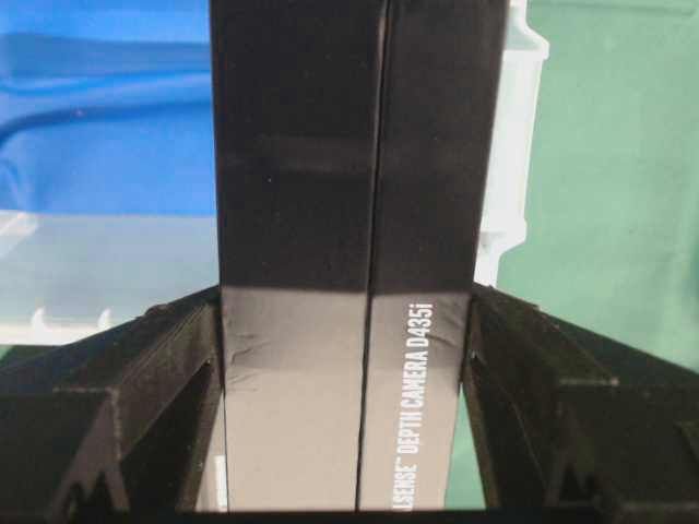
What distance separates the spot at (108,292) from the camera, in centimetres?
Close to 37.8 centimetres.
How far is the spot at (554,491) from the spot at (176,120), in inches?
Close to 14.6 inches.
